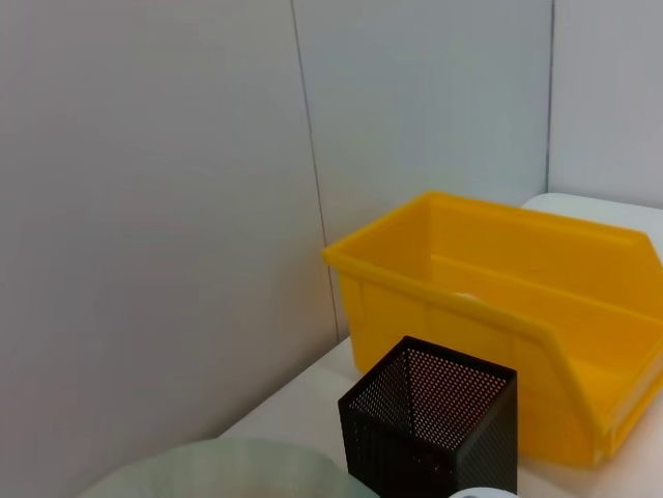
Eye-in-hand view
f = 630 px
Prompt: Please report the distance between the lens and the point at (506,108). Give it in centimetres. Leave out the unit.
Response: 71

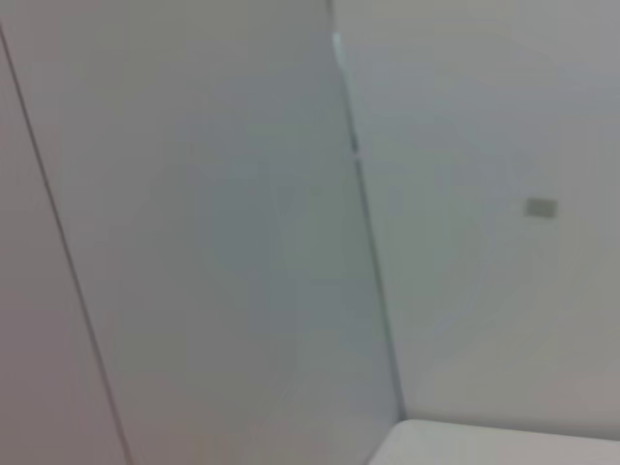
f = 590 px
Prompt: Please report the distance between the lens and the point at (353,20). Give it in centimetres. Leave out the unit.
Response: 66

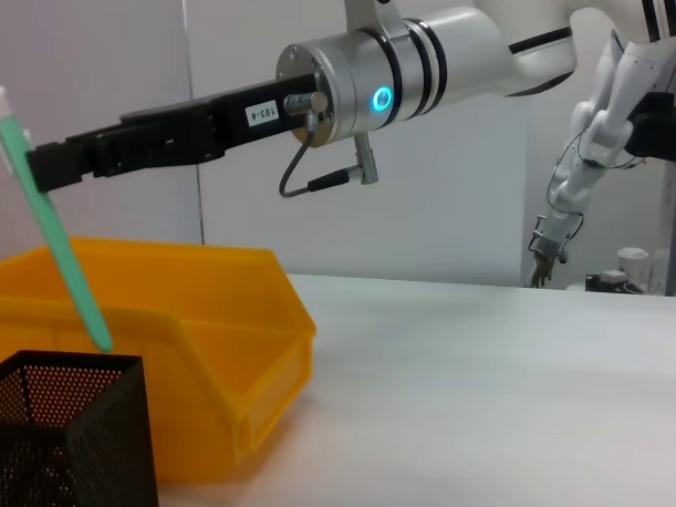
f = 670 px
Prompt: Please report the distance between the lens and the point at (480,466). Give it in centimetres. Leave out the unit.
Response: 44

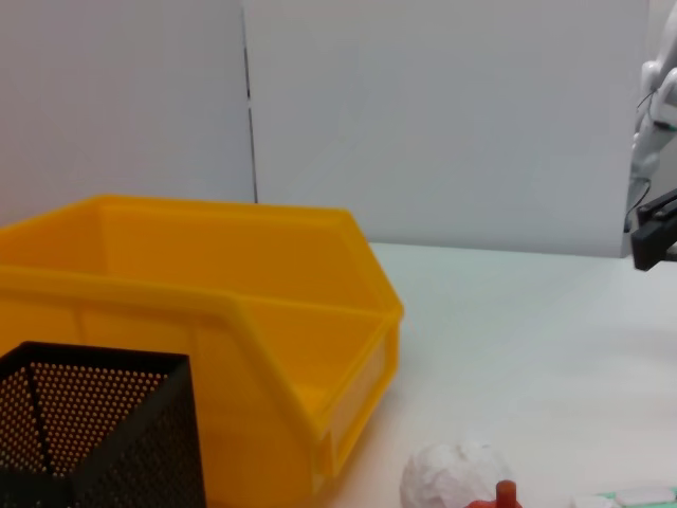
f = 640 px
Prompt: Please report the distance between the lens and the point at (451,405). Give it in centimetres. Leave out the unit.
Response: 40

